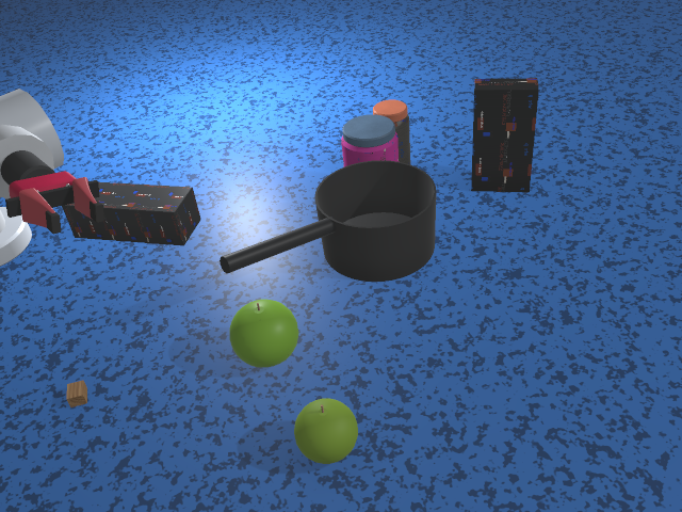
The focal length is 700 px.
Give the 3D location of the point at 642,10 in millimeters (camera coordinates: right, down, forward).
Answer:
(714, -583, 1653)

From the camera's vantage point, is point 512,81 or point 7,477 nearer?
point 7,477

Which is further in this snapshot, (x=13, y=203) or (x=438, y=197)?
(x=438, y=197)

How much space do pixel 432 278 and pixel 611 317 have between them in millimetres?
235

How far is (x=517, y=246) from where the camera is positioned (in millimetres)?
1002

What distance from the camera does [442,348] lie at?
33.88 inches

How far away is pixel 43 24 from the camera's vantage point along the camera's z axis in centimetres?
196.9

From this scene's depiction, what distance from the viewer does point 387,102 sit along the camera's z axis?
1.141m

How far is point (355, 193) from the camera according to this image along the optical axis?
41.94 inches

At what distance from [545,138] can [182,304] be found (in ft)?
2.280

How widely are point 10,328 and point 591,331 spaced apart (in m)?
0.774

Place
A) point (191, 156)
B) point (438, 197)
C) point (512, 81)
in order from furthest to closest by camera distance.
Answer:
1. point (191, 156)
2. point (438, 197)
3. point (512, 81)

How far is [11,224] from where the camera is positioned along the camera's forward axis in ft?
3.622

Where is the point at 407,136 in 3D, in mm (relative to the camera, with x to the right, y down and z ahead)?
(109, -197, 1144)

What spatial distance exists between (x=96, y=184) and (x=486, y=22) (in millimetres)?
1194

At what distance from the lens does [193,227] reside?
3.618 ft

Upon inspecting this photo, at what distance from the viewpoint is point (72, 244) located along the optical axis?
1106 millimetres

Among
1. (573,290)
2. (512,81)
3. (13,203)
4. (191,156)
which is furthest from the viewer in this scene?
(191,156)

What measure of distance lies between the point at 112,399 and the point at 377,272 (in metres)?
0.378

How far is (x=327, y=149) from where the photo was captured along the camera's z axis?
126.9 cm

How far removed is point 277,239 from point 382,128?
279mm

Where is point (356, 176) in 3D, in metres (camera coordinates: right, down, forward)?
(0.023, -0.120, 1.049)
